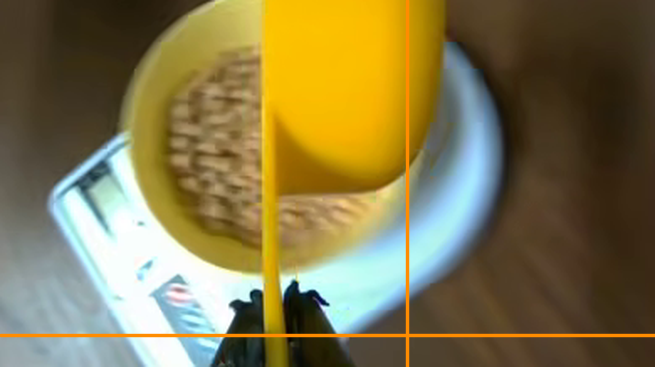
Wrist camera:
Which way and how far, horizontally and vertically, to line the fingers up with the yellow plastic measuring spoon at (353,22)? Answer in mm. 16 to the right, then 52 up
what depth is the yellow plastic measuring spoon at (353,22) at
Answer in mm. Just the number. 99
